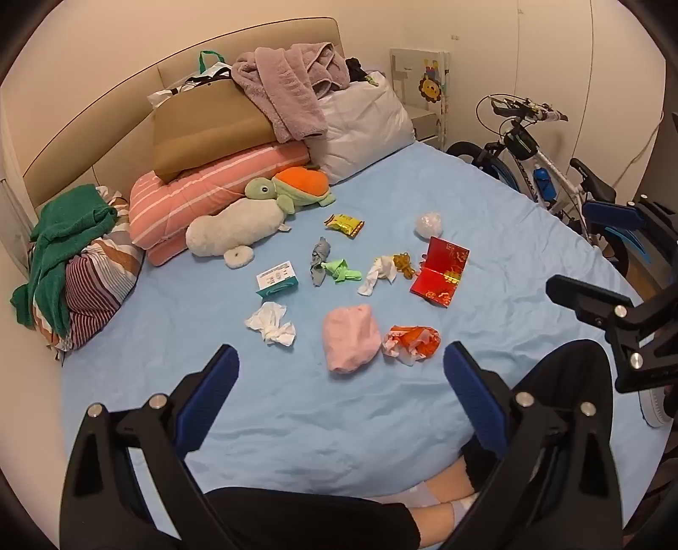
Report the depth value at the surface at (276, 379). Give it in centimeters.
Approximately 45.0cm
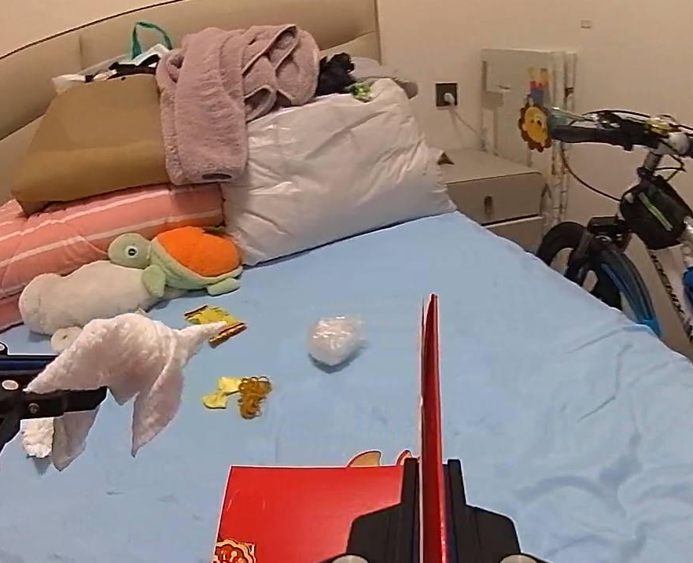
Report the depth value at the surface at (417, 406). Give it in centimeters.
Approximately 55.0cm
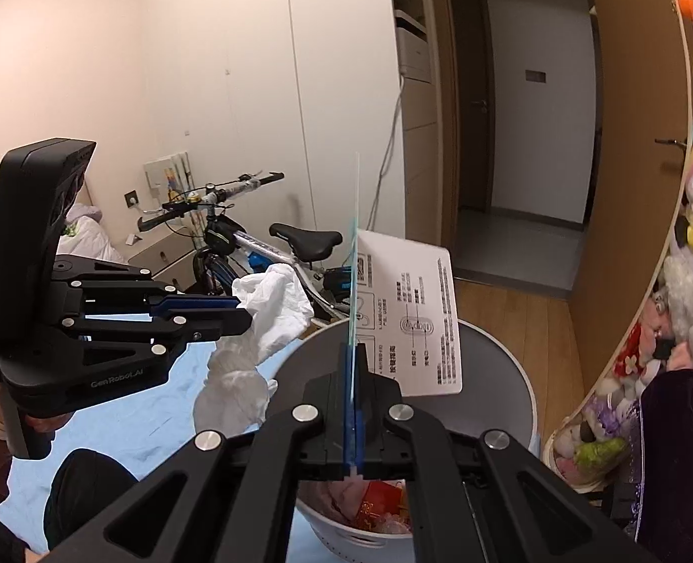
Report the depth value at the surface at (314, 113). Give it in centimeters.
Approximately 102.3cm
